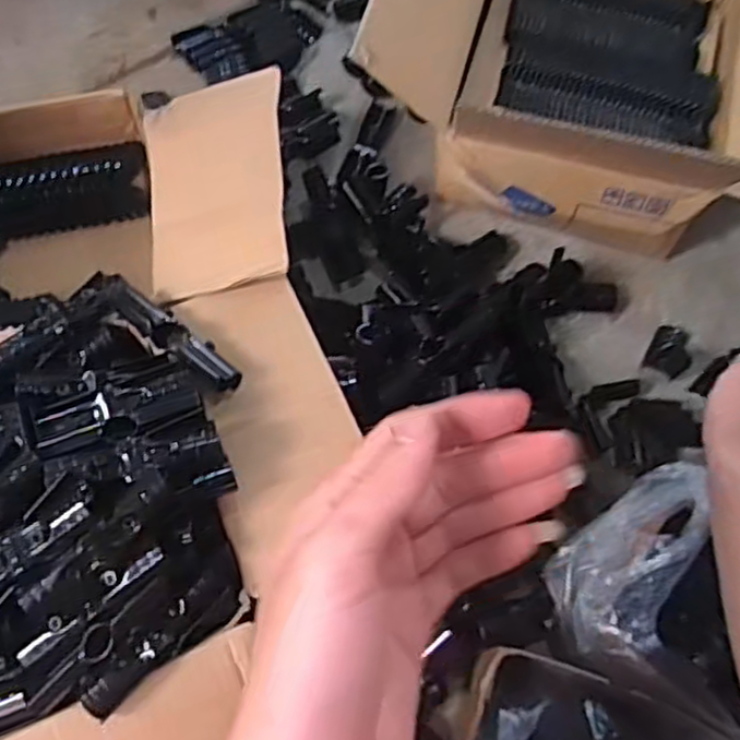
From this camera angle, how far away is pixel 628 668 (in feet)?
2.193

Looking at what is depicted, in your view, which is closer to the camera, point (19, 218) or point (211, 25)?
point (19, 218)

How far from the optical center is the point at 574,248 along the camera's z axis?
873 mm

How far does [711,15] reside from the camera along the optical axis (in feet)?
3.005

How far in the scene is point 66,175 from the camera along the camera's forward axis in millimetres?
850

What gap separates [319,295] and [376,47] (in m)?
0.263

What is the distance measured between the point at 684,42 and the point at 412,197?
352mm

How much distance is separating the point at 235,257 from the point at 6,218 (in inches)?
13.05

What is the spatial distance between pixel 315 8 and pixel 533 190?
0.400m

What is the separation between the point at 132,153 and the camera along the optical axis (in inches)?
33.62

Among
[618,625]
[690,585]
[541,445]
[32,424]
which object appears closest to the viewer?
[541,445]

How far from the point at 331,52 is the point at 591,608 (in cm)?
69.3

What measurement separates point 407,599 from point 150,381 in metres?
0.398

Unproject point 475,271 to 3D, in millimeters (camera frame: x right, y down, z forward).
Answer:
(109, -108, 836)

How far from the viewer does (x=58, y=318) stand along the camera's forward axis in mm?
663

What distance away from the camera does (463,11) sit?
819 mm

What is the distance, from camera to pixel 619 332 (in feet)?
2.831

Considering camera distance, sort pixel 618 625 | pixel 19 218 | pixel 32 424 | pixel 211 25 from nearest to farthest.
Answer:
pixel 32 424, pixel 618 625, pixel 19 218, pixel 211 25

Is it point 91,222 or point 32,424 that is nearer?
point 32,424

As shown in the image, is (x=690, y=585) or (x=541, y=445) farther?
(x=690, y=585)

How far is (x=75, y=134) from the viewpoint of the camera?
826 millimetres

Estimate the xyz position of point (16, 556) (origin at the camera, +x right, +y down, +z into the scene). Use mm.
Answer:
(-253, 131, 541)

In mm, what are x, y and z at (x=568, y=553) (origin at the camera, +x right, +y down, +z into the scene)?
(173, 161, 725)
